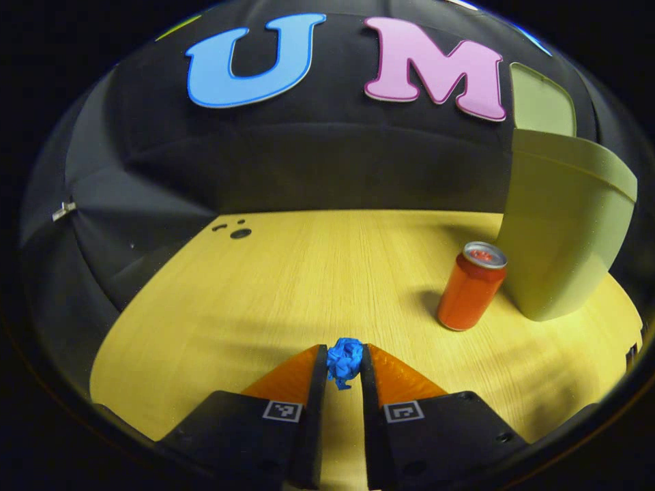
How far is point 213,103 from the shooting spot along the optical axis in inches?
13.46

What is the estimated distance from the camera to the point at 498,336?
0.192m

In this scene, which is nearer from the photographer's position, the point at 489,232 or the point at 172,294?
the point at 172,294

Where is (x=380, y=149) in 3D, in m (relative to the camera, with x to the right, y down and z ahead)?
(0.116, -0.250, 0.441)

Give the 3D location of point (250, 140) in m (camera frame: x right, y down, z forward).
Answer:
(-0.181, -0.276, 0.433)

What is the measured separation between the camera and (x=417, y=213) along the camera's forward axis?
561 millimetres

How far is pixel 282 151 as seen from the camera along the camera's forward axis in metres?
0.455

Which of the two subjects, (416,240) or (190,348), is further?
(416,240)

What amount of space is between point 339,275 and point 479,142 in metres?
0.513

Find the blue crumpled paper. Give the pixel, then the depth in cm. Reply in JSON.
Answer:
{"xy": [344, 359], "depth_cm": 11.9}

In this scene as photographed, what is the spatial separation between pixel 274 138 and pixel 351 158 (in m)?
0.184

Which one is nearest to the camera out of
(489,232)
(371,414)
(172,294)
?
(371,414)

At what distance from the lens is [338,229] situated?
49.2 cm

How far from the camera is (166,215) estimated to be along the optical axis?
0.517 m

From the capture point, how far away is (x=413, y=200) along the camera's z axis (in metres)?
0.535

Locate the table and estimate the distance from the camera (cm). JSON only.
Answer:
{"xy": [285, 286], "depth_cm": 32.3}

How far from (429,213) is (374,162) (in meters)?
0.231

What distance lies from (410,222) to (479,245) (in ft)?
1.045

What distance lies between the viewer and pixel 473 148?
1.362ft

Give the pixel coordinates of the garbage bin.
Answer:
(560,226)
